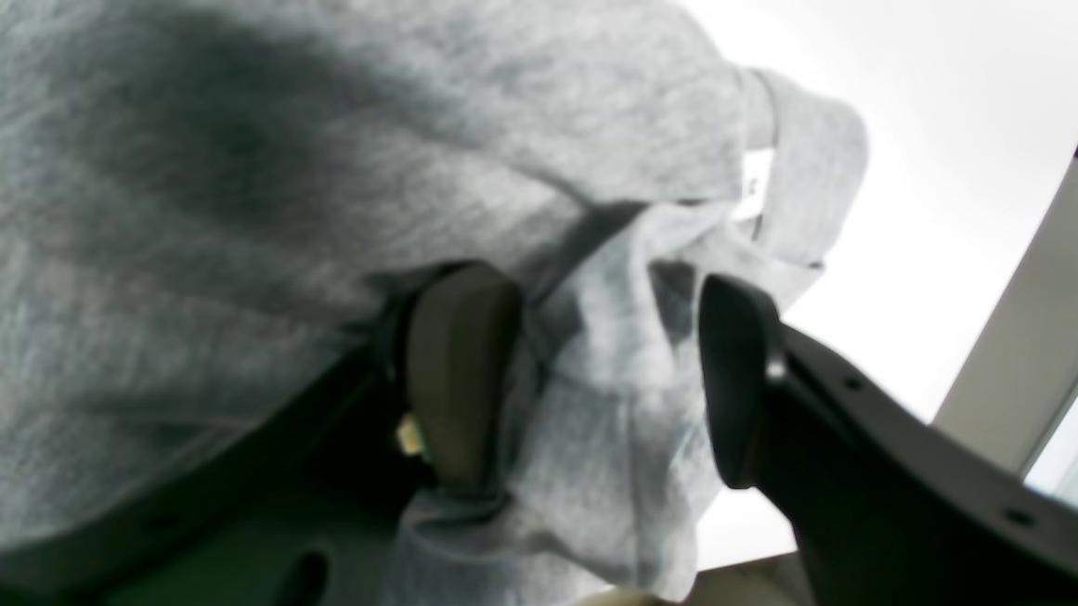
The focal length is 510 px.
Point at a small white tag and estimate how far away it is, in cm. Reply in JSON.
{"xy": [757, 159], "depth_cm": 10.8}
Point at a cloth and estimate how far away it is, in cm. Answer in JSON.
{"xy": [279, 149], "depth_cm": 7.9}
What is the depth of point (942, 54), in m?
0.14
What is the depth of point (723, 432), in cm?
9.4
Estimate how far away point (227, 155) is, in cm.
7.7
